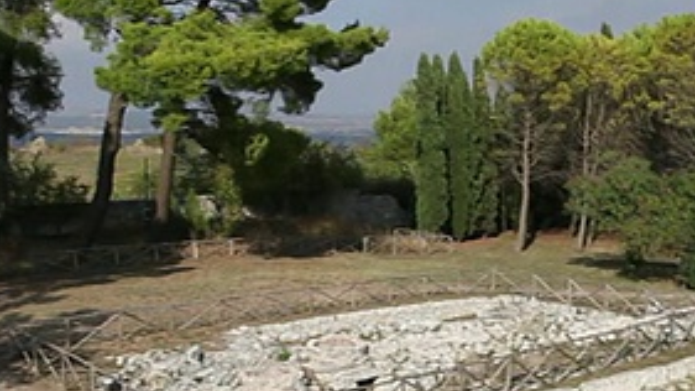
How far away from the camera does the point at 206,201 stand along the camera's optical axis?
34231 mm

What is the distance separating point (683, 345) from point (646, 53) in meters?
15.6

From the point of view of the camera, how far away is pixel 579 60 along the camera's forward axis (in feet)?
104

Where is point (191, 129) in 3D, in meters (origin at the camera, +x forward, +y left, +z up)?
(28.41, 4.47, 1.87)

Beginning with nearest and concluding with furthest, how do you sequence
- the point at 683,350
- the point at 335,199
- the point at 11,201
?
the point at 683,350 < the point at 11,201 < the point at 335,199

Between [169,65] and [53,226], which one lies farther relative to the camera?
[53,226]

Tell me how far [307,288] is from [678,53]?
14.1 meters

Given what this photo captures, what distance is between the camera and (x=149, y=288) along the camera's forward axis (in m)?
24.8

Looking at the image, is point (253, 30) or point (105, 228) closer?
point (253, 30)

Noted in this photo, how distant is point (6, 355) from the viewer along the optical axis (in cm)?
1824

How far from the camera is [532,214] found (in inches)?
1469

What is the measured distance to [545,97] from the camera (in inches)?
1276

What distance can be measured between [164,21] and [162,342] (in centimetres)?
1097

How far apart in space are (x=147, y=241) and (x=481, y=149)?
12324 mm

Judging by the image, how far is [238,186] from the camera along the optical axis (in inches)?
1298

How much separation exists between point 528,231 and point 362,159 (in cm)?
859

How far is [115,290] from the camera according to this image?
24.6m

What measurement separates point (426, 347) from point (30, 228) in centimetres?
1703

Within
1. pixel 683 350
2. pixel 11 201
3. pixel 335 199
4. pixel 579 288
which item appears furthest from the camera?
pixel 335 199

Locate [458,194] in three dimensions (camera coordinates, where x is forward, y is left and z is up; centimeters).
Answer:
(3480, -412, 4)

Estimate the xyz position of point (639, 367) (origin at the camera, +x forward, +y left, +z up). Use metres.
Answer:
(16.62, -5.28, -3.10)

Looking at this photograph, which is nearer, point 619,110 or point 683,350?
point 683,350

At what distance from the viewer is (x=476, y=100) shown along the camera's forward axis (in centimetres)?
3514
